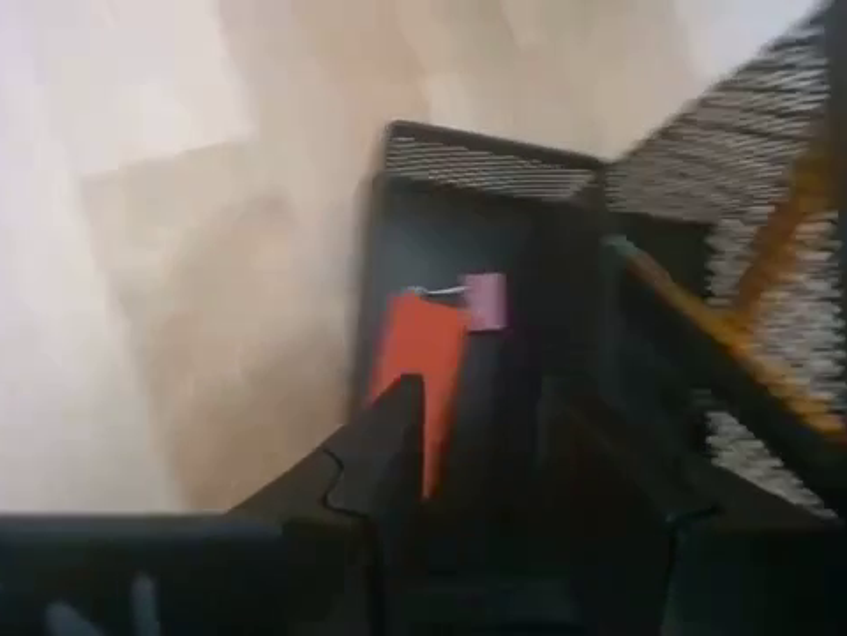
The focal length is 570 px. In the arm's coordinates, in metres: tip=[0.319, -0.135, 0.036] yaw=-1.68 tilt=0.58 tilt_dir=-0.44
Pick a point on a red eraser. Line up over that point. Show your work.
Red eraser: pixel (415, 361)
Spot straight below the gripper: (448, 413)
Gap right in the picture ≈ -0.008 m
Gap up in the picture ≈ 0.011 m
Picture right, in the arm's axes = (cos(yaw), sin(yaw)) = (cos(-1.68), sin(-1.68)) = (-0.109, -0.994)
Picture up, in the arm's axes = (-sin(yaw), cos(yaw)) = (0.994, -0.109)
Move = gap right * picture right + gap up * picture up = -0.008 * (-0.109, -0.994) + 0.011 * (0.994, -0.109) = (0.012, 0.007) m
Target = tip + move = (0.319, -0.135) + (0.012, 0.007) = (0.331, -0.128) m
Length of the move = sqrt(0.012^2 + 0.007^2) = 0.014 m
Lined up to begin with (within 0.02 m)? 0.014 < 0.02, so yes
